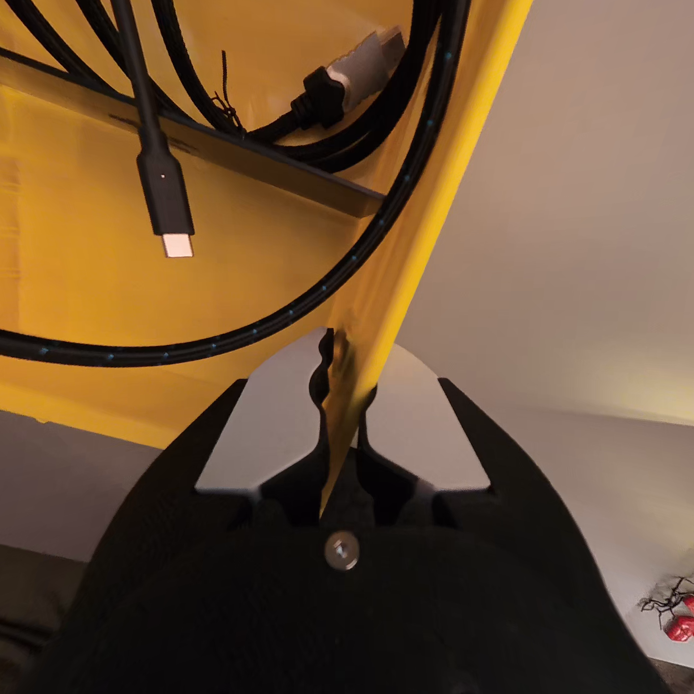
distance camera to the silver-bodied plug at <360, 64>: 127mm
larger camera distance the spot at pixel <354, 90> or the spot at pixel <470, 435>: the spot at pixel <354, 90>
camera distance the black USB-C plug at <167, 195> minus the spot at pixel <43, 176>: -64mm
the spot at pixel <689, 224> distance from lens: 175mm
